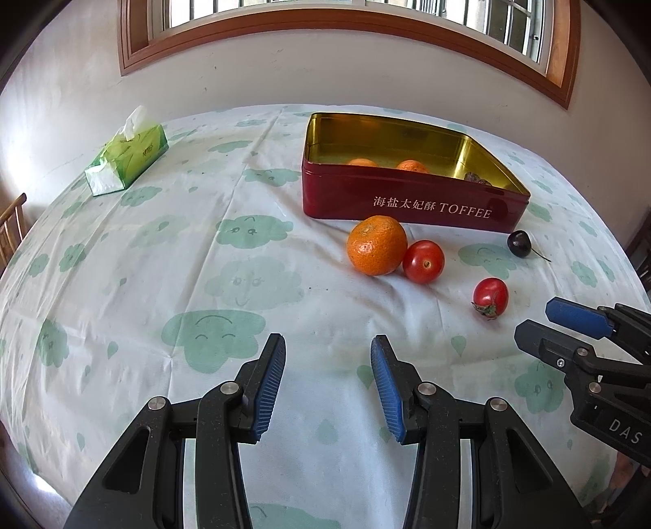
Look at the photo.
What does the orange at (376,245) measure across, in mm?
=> 42 mm
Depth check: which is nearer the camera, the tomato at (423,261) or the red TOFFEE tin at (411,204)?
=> The tomato
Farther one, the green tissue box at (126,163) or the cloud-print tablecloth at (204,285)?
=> The green tissue box
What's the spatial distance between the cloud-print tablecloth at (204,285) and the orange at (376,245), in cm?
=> 12.3 cm
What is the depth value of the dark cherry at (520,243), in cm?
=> 19.0 cm
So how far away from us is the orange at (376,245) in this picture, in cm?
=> 15.3 cm
